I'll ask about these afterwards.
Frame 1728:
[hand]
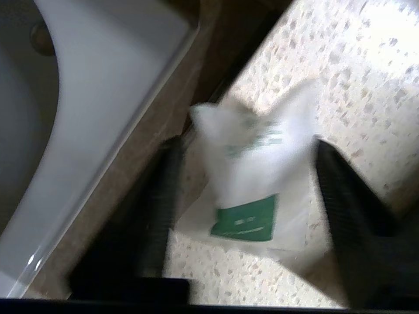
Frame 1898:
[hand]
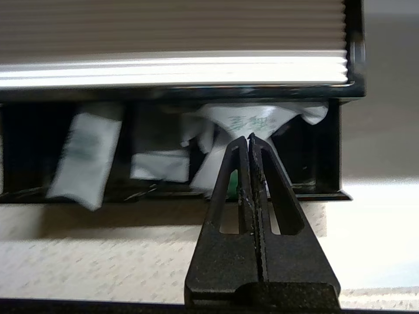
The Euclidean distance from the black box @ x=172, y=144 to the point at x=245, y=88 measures 74 mm.
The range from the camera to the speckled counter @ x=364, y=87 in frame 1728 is 136 mm.
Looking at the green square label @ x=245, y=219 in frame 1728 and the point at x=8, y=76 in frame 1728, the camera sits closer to the green square label @ x=245, y=219 in frame 1728.
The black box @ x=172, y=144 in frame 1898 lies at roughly 203 mm from the camera.
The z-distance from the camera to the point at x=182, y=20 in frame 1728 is 360 mm.
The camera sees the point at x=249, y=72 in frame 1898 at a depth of 157 mm.
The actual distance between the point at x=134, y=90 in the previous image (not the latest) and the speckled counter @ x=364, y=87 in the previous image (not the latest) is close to 300 mm.
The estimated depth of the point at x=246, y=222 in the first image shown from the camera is 122 mm.
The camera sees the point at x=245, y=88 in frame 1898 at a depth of 153 mm.
